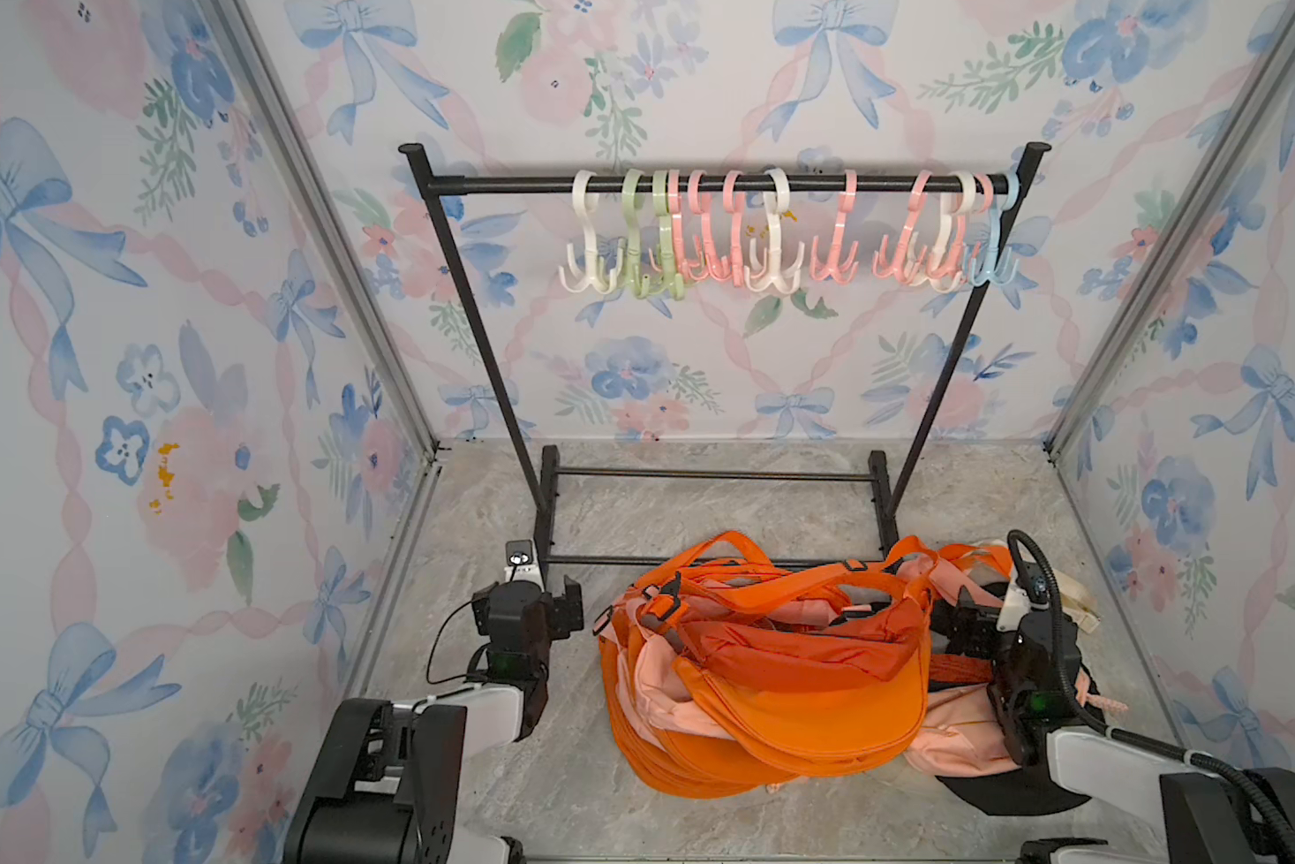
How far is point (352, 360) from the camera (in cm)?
104.7
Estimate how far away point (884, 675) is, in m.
0.72
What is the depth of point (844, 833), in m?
0.82
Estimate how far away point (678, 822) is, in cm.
82.5
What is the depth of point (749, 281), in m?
0.74
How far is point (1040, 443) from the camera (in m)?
1.27
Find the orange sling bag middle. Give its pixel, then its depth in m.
(665, 769), 0.832 m
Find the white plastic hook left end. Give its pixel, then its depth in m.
(598, 273), 0.735 m
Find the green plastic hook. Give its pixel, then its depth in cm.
(634, 185), 66.5 cm
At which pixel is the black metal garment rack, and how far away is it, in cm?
(589, 508), 113.9 cm
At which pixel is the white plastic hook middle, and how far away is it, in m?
(776, 188), 0.665 m
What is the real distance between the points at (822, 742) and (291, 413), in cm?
78.5
